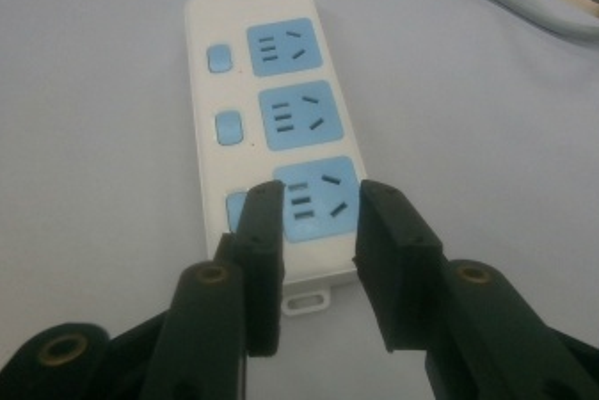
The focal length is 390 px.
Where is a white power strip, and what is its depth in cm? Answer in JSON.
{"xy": [271, 112], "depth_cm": 17.9}
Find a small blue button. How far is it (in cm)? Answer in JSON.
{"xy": [217, 52], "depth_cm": 19.6}
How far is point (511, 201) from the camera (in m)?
0.19
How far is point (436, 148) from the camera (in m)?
0.20
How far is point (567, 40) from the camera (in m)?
0.23
